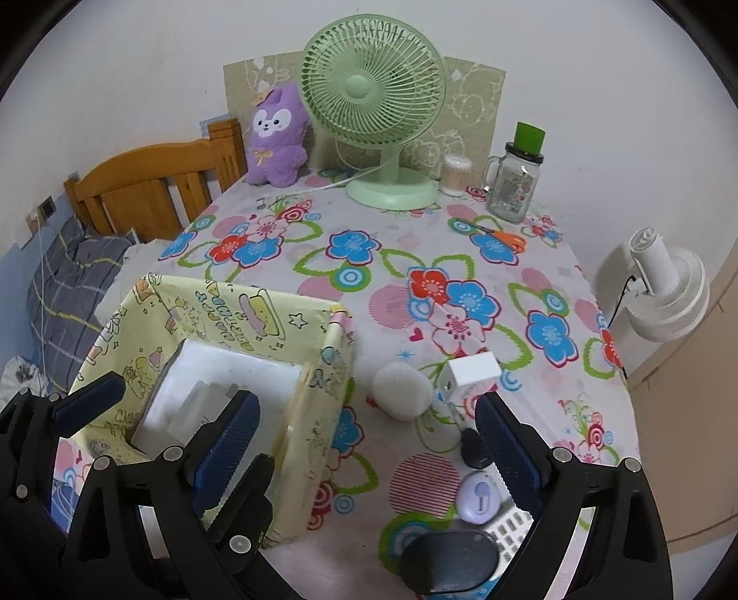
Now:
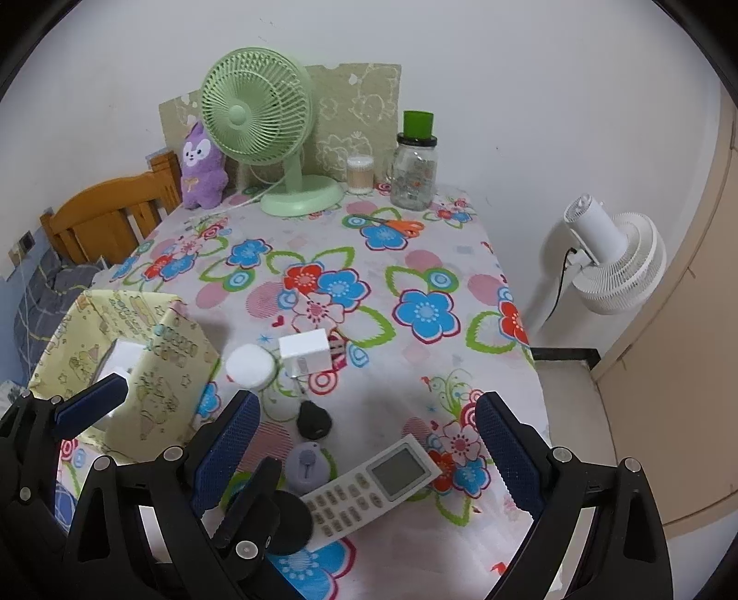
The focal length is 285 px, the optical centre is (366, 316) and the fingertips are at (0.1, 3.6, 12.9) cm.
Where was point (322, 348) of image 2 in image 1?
[496, 373]
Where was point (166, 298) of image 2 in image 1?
[314, 305]
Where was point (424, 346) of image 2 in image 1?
[556, 370]
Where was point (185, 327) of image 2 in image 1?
[344, 346]
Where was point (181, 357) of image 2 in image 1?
[338, 387]
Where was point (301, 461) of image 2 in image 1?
[476, 493]
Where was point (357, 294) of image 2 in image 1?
[490, 311]
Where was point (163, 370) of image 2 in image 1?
[328, 411]
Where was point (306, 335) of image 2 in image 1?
[477, 359]
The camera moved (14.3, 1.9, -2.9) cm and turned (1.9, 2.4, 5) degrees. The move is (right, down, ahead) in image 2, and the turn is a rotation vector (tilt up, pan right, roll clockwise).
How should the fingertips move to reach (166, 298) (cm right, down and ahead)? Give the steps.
In image 1: (314, 305)
Lens distortion: too large to triangulate
Estimated depth ≈ 21.3 cm
Right of the camera ≈ -18.3 cm
Down from the camera ≈ -1.6 cm
From the fingertips = (right, down, depth) - fingertips = (-18.3, -1.6, 21.3) - (0.1, 3.6, 12.9) = (-18.4, -5.2, 8.4) cm
Between the fingers? no
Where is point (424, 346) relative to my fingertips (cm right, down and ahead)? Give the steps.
In image 1: (556, 370)
Lens distortion: too large to triangulate
Estimated depth ≈ 29.7 cm
Right of the camera = (x - centre x) × depth / focal length = (424 - 366) × 29.7 / 285 = 6.0 cm
Down from the camera = (y - centre y) × depth / focal length = (346 - 316) × 29.7 / 285 = 3.1 cm
From the fingertips = (right, down, depth) - fingertips = (6.0, 3.1, 29.7) - (0.1, 3.6, 12.9) = (5.9, -0.5, 16.8) cm
Between the fingers? no
